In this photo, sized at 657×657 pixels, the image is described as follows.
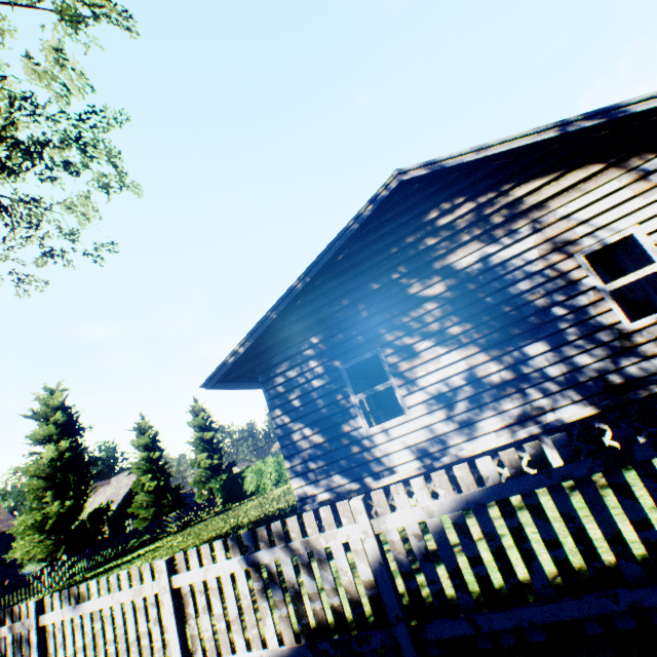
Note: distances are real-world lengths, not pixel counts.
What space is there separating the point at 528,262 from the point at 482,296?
1.01 meters

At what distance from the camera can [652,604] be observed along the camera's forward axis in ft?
6.95

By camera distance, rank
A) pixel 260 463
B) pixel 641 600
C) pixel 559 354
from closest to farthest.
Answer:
pixel 641 600
pixel 559 354
pixel 260 463

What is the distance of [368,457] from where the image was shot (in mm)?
6879

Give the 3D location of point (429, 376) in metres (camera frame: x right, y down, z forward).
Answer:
(2.05, 0.97, 6.66)

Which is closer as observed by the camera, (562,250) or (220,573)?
(220,573)

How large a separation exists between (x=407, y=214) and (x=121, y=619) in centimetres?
815

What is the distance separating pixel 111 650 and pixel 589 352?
8039mm

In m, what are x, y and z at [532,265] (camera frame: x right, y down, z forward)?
(3.89, -1.20, 6.27)

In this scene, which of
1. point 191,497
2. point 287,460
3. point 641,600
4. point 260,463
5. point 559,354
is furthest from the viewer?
point 191,497

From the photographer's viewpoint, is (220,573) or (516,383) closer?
(220,573)

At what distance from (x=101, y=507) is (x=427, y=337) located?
97.8 feet

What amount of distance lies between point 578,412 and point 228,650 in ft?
19.5

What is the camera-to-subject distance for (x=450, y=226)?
7.00 meters

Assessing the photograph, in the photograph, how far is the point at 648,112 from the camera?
5.75 metres

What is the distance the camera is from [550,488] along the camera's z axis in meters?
2.46

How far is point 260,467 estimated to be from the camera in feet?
105

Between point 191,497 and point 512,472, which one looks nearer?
point 512,472

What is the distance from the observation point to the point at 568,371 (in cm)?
577

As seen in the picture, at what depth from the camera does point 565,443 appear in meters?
2.46

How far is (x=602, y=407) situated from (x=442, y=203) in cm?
481

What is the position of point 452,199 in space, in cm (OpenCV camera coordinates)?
(266, -277, 707)

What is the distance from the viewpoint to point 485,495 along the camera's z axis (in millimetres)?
2578
